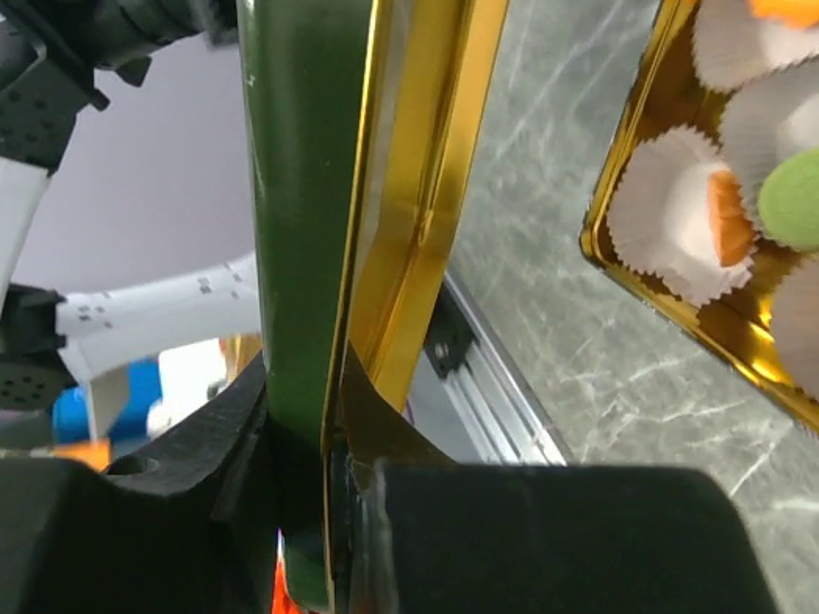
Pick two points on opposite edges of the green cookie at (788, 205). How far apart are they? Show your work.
Physical size ≈ 3.5 cm
Opposite edges: (788, 160), (788, 246)
Size in the image = 246 - 160 = 86 px
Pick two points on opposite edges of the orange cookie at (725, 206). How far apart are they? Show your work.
Physical size ≈ 4.2 cm
Opposite edges: (717, 173), (739, 261)
Size in the image = √((739 - 717)² + (261 - 173)²) = 91 px
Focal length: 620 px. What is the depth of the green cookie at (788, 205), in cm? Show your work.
Distance = focal length × physical size / size in the image = 620 × 3.5 / 86 = 25.2 cm
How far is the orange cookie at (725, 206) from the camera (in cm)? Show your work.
Distance = focal length × physical size / size in the image = 620 × 4.2 / 91 = 28.6 cm
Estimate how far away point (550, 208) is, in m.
0.43
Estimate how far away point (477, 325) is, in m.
0.53
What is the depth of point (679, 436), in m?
0.34
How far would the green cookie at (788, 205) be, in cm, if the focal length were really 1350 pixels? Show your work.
Distance = focal length × physical size / size in the image = 1350 × 3.5 / 86 = 54.9 cm
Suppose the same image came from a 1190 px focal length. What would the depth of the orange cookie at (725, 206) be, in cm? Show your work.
Distance = focal length × physical size / size in the image = 1190 × 4.2 / 91 = 54.9 cm
